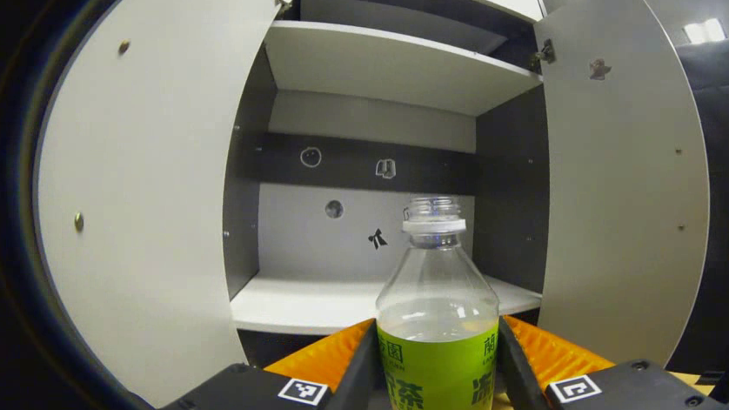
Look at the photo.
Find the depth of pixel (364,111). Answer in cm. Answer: around 59.4 centimetres
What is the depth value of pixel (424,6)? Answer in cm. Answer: around 40.9 centimetres
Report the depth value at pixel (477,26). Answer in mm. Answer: around 443 millimetres
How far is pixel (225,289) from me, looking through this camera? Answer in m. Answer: around 0.292 metres
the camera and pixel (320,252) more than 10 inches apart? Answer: yep
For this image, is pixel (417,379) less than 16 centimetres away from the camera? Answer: yep
